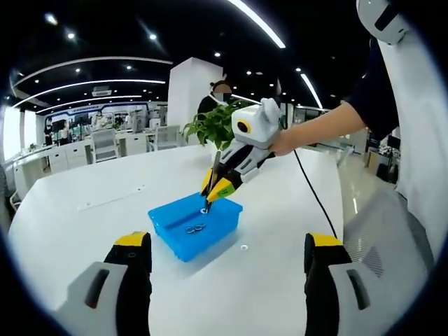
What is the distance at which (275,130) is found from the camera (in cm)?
24.7

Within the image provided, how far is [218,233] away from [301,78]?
186.15 inches

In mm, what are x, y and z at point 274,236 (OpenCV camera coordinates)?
(104, 147, 285)

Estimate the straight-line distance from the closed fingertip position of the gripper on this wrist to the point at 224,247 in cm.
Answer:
16.6

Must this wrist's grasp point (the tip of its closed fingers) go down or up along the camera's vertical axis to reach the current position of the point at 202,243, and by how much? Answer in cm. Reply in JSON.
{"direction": "down", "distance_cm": 7.2}

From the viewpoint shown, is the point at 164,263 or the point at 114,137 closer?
the point at 164,263

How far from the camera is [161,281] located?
0.163 metres

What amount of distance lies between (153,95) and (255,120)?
243.74 inches

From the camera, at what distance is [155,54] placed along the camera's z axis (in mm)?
2564

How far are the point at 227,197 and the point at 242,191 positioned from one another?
70 mm

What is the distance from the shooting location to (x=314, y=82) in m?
3.410

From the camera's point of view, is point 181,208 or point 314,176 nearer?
point 181,208

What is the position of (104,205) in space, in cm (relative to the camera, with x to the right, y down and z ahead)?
(-36.9, 11.0, 31.9)

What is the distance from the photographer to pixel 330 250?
0.218 feet

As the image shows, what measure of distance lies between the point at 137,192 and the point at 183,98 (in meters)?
3.251

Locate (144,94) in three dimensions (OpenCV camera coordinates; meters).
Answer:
(-3.270, -2.958, 4.667)

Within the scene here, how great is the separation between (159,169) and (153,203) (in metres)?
0.314

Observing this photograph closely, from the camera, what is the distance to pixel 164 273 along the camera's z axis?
17.8 cm

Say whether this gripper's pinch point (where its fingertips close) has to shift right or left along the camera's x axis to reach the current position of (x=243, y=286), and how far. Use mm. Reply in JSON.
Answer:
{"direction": "right", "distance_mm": 22}

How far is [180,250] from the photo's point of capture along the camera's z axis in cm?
19.6

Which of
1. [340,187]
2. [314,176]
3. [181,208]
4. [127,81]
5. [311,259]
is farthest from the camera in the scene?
[127,81]

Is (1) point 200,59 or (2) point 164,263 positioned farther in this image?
(1) point 200,59

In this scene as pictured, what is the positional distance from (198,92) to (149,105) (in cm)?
316.8

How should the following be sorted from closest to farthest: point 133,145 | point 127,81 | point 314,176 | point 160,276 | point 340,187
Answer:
1. point 160,276
2. point 340,187
3. point 314,176
4. point 133,145
5. point 127,81

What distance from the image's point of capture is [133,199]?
38.2cm

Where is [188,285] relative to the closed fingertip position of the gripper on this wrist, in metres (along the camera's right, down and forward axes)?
(-0.061, 0.118, 0.050)

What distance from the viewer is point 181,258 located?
8.21 inches
